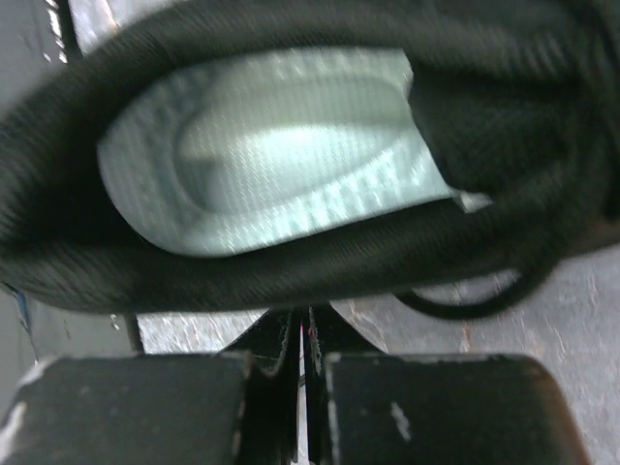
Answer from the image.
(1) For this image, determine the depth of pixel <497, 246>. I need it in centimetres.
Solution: 6.9
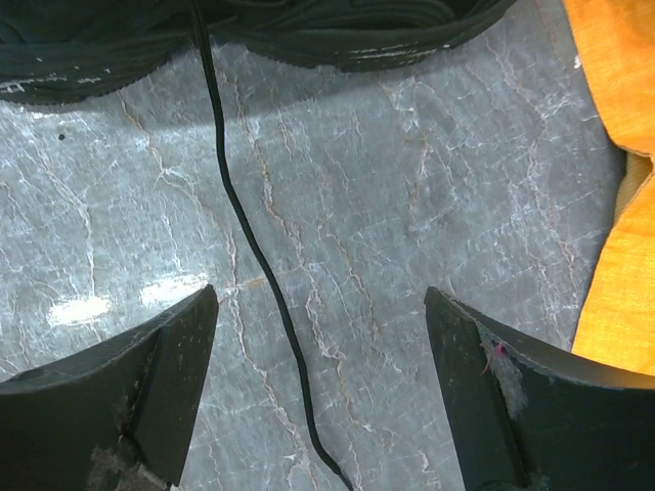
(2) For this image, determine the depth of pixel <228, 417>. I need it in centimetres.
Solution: 22.1
